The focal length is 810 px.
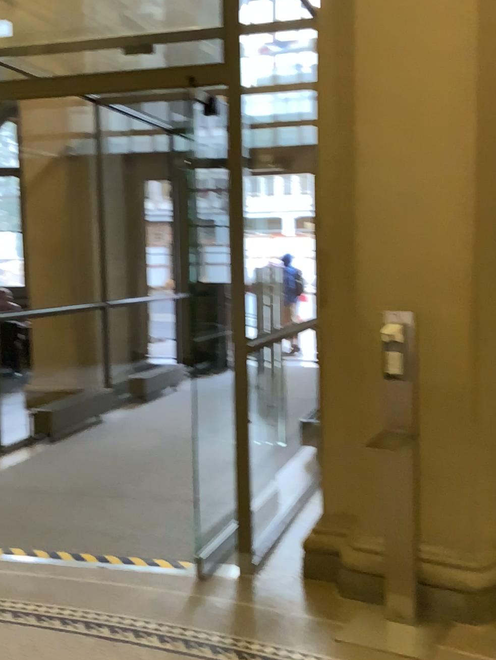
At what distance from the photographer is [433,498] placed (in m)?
3.58

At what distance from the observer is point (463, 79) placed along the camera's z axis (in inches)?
132

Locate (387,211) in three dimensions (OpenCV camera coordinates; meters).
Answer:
(0.62, -0.53, 3.58)

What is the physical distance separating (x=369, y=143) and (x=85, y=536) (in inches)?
105

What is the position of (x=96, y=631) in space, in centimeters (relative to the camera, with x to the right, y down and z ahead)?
(-64, 128, 345)

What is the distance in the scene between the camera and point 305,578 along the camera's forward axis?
3.91 meters

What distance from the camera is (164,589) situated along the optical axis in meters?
3.86

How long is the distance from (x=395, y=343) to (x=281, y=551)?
1.37m

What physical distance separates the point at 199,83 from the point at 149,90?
0.25m

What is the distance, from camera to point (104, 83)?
404 centimetres

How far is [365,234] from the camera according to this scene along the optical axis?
3644mm

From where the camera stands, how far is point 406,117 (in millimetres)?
3489

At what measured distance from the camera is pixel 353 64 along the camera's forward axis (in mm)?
3599

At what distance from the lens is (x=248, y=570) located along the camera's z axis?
3882mm

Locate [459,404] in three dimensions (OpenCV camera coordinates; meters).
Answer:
(0.93, 0.33, 3.50)
